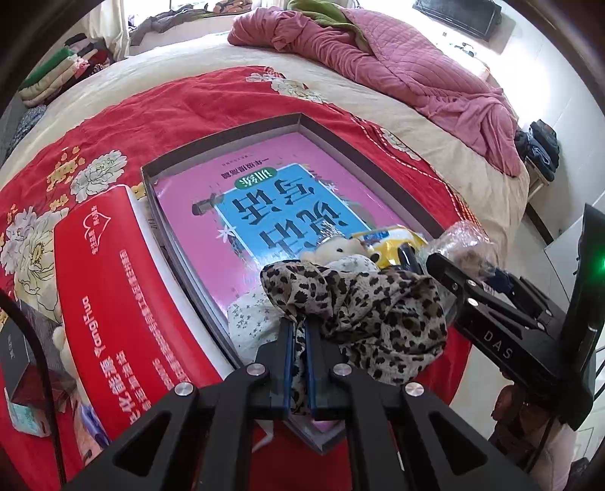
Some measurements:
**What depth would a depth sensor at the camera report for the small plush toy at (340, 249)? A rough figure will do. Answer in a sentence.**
The z-distance from the camera to the small plush toy at (340, 249) is 7 in.

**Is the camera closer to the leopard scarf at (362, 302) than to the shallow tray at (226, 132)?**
yes

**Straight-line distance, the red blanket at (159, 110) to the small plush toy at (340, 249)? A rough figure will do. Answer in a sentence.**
The red blanket at (159, 110) and the small plush toy at (340, 249) are 17 in apart.

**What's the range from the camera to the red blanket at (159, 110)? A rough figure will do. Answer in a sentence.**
The distance from the camera to the red blanket at (159, 110) comes out to 12 in.

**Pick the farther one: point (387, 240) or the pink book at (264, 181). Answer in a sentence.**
Between point (387, 240) and the pink book at (264, 181), the object deeper in the scene is the pink book at (264, 181).

